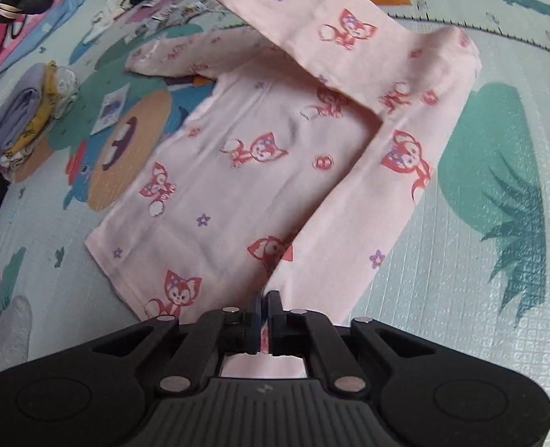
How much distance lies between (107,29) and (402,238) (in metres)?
0.915

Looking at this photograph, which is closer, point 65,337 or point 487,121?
point 487,121

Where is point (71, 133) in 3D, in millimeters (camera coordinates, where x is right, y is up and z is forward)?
(-332, 149, 392)

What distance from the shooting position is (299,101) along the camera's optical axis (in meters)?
0.256

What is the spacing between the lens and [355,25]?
20.5 centimetres

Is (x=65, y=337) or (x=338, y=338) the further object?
(x=65, y=337)

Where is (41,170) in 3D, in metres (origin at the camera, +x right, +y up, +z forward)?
(-0.396, 0.092, 0.388)

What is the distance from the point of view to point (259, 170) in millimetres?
236

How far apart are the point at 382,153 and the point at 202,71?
254mm

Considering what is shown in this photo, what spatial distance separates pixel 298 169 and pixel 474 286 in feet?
0.503

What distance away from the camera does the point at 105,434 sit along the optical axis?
3.7cm

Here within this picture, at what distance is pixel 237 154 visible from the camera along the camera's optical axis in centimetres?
25.0

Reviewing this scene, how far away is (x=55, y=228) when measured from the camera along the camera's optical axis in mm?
304

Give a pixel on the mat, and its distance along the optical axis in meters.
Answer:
[506,317], 0.141 meters

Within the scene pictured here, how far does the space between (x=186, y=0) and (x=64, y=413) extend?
0.707m

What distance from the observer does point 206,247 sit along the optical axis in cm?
22.4

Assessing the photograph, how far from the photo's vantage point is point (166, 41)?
1.341ft
